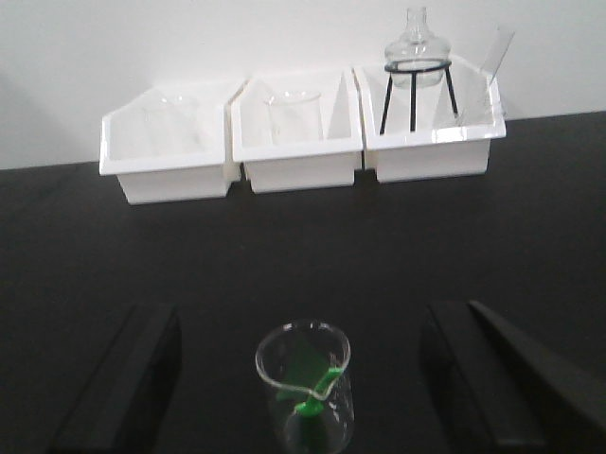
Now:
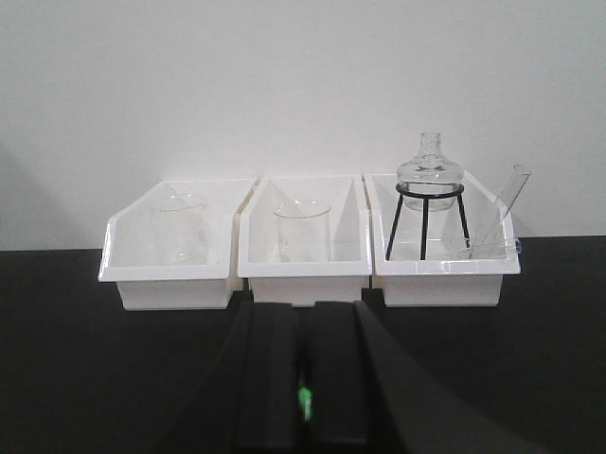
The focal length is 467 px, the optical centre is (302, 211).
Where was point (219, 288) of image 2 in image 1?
[216, 175]
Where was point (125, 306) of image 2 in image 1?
[129, 201]
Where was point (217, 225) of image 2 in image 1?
[211, 127]
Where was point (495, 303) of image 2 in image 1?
[484, 170]
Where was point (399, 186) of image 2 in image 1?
[387, 67]
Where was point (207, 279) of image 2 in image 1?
[205, 166]
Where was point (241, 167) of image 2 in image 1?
[230, 67]
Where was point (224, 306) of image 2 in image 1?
[224, 195]
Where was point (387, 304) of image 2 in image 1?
[380, 180]
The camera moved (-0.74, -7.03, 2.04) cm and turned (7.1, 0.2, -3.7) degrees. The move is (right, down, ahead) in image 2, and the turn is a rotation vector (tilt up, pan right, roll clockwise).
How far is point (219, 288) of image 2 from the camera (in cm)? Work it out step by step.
Same point in image 1: (216, 175)
Lens distortion: small
With the camera's turn undone = (216, 175) rotated by (-7.1, -0.2, 3.7) degrees = (215, 227)
Shift in y = 227 − 288 = -61 px
Pixels from centre = 227 − 211 = 16 px
Depth = (focal length × move down − pixels from centre × move ahead) ÷ shift = (467 × (-7.03) − 16 × 2.04) ÷ (-61) = (-3283.01 − 32.64) ÷ (-61) = -3315.65 ÷ (-61) = 54.4 cm
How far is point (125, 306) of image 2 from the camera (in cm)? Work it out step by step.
Same point in image 1: (129, 201)
Lens distortion: small
With the camera's turn undone = (129, 201) rotated by (-7.1, -0.2, 3.7) degrees = (126, 248)
Shift in y = 248 − 306 = -58 px
Pixels from centre = 248 − 211 = 37 px
Depth = (focal length × move down − pixels from centre × move ahead) ÷ shift = (467 × (-7.03) − 37 × 2.04) ÷ (-58) = (-3283.01 − 75.48) ÷ (-58) = -3358.49 ÷ (-58) = 57.9 cm
